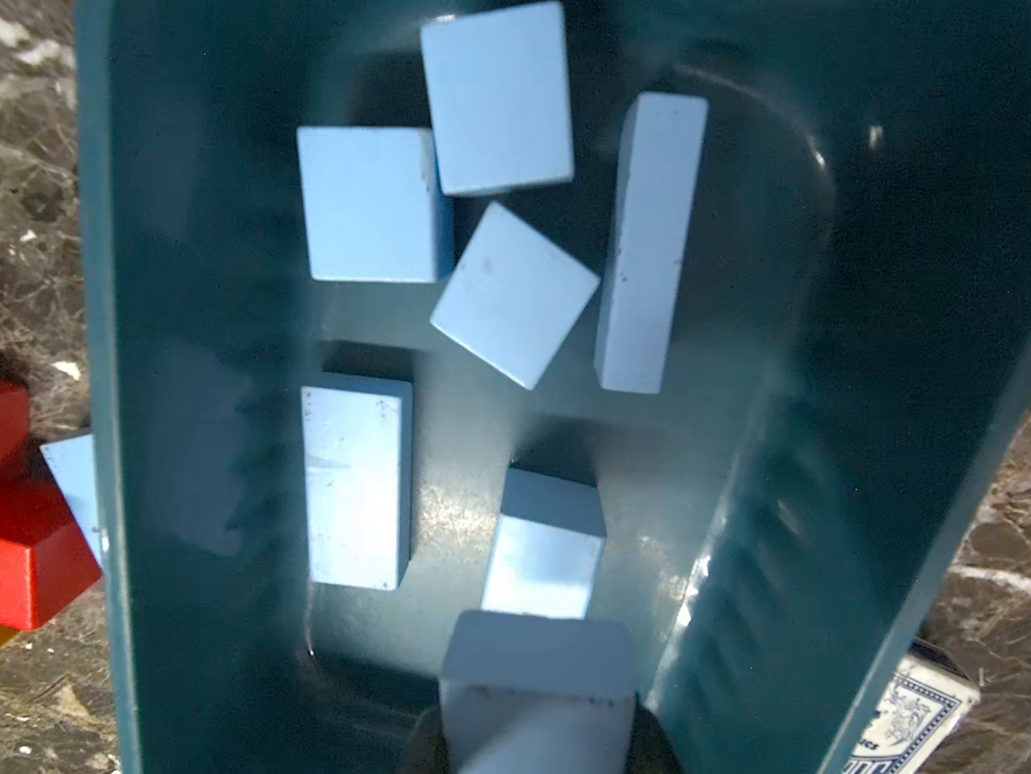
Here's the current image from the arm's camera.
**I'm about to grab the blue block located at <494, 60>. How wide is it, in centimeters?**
2.9 cm

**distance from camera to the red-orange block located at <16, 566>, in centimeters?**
16.1 cm

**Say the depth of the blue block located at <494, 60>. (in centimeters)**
11.1 cm

